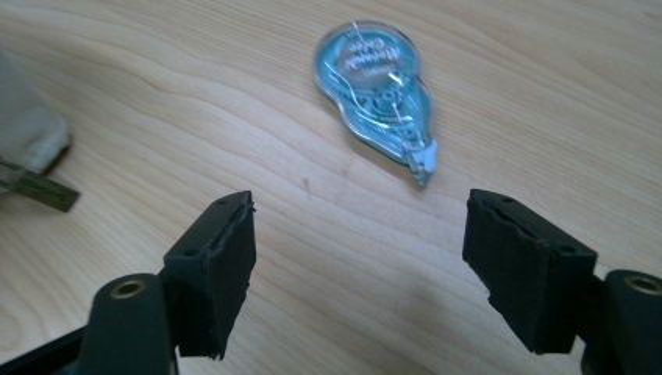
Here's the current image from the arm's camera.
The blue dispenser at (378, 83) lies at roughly 15.2 centimetres from the camera.
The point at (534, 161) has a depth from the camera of 14.8 centimetres.
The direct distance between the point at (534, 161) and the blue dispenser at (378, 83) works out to 7.7 centimetres.
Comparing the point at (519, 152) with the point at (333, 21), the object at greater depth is the point at (333, 21).
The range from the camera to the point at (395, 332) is 11.8 centimetres.
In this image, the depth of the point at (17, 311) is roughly 12.4 centimetres.
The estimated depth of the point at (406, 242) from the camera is 13.3 centimetres.
